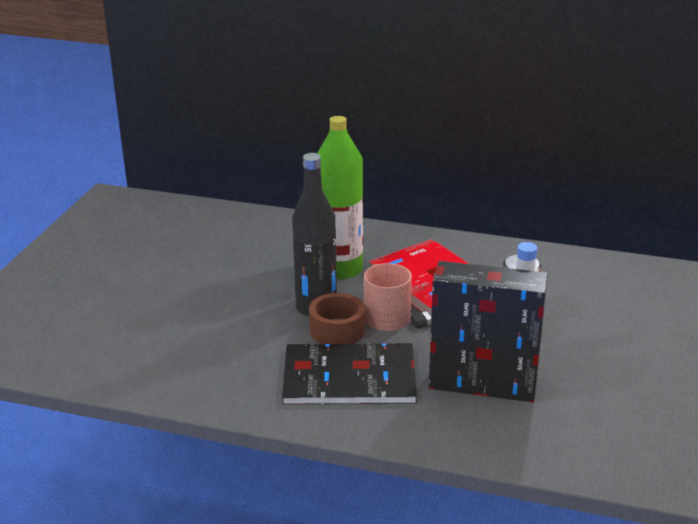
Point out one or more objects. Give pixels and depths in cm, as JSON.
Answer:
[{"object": "mug", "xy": [387, 301], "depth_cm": 184.1}, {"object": "book", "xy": [349, 374], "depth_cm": 174.1}]

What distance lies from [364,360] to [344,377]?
58 mm

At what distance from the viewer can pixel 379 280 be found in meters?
1.911

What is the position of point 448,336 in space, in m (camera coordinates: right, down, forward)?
(0.156, 0.118, 1.666)

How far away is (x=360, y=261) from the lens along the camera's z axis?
6.667ft

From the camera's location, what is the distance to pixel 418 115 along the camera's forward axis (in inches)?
88.52

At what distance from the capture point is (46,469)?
8.768 ft

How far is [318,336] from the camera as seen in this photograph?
1.835 m

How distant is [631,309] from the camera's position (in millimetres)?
1923

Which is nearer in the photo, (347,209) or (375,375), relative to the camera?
(375,375)

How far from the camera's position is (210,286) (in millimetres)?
2006

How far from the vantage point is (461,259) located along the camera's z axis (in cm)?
203.4

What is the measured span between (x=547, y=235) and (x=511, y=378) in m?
0.692

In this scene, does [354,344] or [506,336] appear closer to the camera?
[506,336]

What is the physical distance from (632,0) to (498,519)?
1229 millimetres

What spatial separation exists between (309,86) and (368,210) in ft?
1.032

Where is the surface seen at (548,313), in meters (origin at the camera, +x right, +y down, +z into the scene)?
(0.361, 0.094, 1.913)
